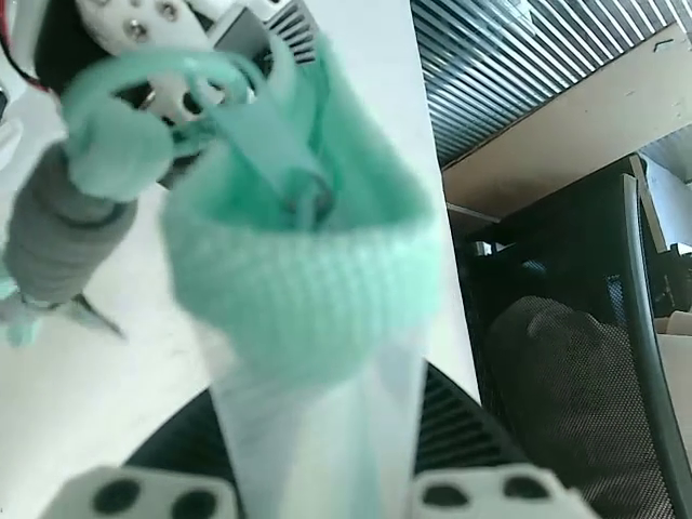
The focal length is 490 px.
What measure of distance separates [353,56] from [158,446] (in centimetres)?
50.0

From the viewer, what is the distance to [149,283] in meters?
0.331

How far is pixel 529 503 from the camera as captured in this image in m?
0.074

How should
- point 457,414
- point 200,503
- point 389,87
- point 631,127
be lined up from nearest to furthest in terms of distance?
point 200,503, point 457,414, point 389,87, point 631,127

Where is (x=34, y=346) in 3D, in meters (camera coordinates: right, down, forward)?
(-0.186, 0.050, 0.280)

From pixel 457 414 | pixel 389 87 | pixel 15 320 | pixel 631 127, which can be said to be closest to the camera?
pixel 457 414

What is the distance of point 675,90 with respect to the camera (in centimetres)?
107.0

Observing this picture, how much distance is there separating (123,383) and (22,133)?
0.165 meters

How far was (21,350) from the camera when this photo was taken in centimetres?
27.5

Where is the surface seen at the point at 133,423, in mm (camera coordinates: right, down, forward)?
(-141, 102, 307)

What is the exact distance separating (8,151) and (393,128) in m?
0.360

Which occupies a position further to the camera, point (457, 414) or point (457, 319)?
point (457, 319)

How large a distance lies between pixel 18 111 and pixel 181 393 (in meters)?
0.203

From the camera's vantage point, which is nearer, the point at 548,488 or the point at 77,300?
the point at 548,488

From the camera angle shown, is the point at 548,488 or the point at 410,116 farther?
the point at 410,116

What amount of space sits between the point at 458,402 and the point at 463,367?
1.506ft

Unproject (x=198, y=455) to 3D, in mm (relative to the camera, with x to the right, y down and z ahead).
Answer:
(-27, 33, 83)

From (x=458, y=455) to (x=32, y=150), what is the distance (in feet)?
1.046

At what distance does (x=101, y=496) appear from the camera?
71 millimetres

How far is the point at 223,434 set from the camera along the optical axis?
88mm

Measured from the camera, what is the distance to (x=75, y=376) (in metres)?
0.292

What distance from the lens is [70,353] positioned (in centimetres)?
29.3

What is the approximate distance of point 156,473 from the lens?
3.00 inches
